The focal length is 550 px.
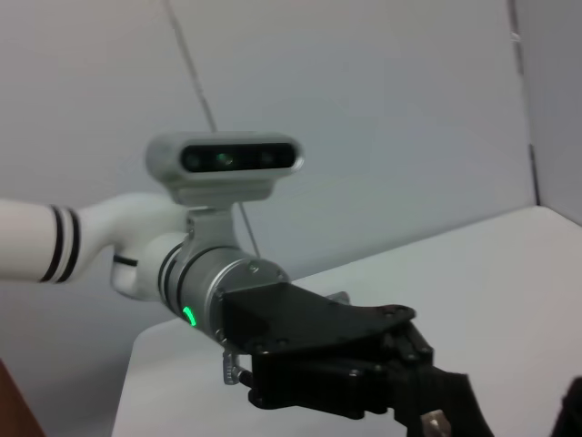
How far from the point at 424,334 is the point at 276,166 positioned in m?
0.35

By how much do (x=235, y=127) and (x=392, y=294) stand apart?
285mm

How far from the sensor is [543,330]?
0.53 m

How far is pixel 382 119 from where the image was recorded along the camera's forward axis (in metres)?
0.72

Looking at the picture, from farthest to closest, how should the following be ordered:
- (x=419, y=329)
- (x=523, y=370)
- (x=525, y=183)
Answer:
(x=525, y=183), (x=419, y=329), (x=523, y=370)

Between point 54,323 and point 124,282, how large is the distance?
446 millimetres

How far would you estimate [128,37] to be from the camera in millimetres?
643

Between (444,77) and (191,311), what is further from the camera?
(444,77)

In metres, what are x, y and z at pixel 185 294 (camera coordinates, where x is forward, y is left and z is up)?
(0.305, 0.061, -0.041)

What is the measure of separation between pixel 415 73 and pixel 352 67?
82 millimetres

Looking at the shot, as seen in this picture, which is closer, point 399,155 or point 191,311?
point 191,311

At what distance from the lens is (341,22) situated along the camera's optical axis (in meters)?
0.67

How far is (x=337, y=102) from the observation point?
2.309 feet

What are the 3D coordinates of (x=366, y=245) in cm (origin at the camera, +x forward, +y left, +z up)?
(78.6, -10.0, -3.6)

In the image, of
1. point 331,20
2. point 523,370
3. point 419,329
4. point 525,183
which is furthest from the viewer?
point 525,183

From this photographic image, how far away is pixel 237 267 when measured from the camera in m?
0.29

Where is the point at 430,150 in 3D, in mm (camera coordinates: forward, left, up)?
(745, -180, 94)

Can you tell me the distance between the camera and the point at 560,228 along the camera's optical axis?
69.7cm

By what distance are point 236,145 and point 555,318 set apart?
1.335 feet

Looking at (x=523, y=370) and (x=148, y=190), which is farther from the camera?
(x=148, y=190)

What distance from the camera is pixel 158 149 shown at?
289mm

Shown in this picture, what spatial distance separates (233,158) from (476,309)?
0.40 m

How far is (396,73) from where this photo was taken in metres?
0.70
